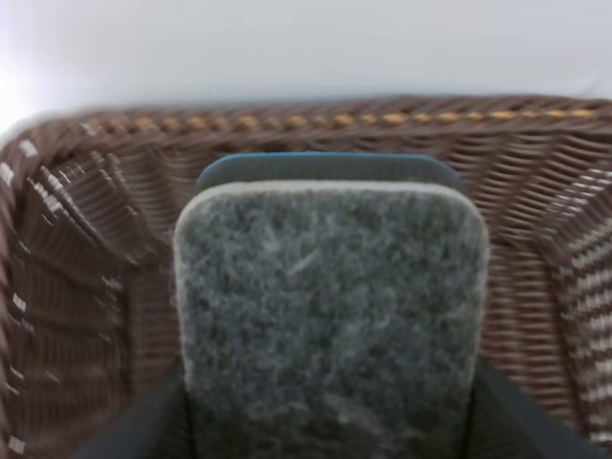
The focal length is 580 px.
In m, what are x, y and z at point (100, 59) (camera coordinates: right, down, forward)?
(-0.116, -0.095, 0.322)

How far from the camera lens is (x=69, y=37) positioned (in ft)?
1.047

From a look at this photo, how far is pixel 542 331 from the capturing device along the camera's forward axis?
1.056ft

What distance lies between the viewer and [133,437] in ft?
0.277

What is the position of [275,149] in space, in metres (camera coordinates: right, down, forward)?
(-0.016, -0.038, 0.262)

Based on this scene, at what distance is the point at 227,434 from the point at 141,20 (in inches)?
11.13

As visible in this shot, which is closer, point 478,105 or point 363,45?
point 478,105

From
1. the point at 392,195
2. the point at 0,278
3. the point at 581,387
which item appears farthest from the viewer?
the point at 581,387

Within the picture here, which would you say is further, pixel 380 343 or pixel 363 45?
pixel 363 45

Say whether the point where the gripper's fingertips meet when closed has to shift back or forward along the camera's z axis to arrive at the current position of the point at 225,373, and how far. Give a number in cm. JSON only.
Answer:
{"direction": "back", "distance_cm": 2.9}

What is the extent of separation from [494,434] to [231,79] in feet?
0.918

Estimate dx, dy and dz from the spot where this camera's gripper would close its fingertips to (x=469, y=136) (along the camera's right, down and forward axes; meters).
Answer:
(0.068, -0.074, 0.140)

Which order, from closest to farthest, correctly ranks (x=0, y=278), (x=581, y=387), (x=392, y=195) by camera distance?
(x=392, y=195), (x=0, y=278), (x=581, y=387)

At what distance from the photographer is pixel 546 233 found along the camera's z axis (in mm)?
326

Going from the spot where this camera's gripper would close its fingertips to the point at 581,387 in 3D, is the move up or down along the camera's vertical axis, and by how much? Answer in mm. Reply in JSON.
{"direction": "down", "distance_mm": 53}

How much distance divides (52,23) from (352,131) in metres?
0.183

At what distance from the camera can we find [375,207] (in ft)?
0.293

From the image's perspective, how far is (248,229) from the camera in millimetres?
90

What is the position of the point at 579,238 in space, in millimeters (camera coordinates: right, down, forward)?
(144, 3, 316)

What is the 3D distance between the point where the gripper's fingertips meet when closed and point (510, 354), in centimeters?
22.2

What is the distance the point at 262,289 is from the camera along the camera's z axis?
92 millimetres

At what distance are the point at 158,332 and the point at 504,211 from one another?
195 millimetres

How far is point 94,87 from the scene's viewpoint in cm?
32.2

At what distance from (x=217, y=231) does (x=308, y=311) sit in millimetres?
19

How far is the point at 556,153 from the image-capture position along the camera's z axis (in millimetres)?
276

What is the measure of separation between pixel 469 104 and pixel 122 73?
0.617 ft
